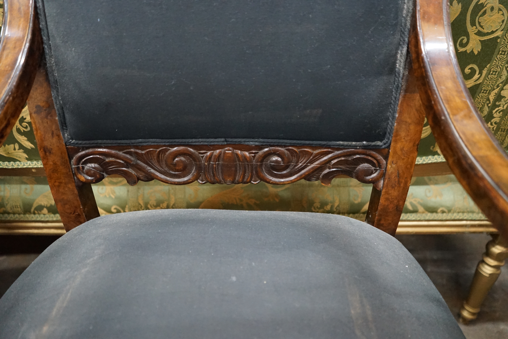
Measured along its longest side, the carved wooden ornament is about 400 mm.
